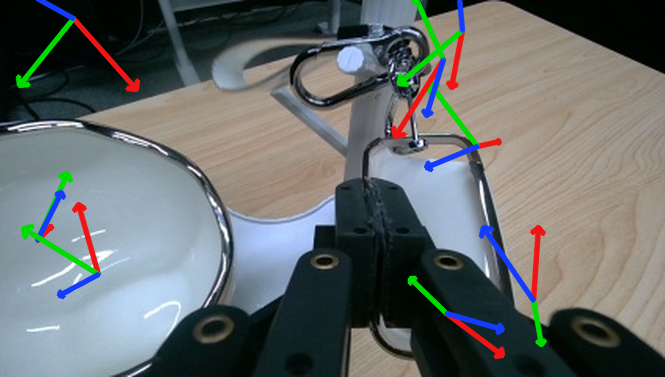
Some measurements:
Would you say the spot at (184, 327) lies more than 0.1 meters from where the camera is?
No
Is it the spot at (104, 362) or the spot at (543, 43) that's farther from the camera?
The spot at (543, 43)
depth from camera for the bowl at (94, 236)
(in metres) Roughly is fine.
0.18 meters
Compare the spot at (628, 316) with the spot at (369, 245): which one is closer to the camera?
The spot at (369, 245)
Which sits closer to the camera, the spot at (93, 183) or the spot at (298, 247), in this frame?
The spot at (93, 183)
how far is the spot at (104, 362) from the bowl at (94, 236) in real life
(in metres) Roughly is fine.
0.07 meters
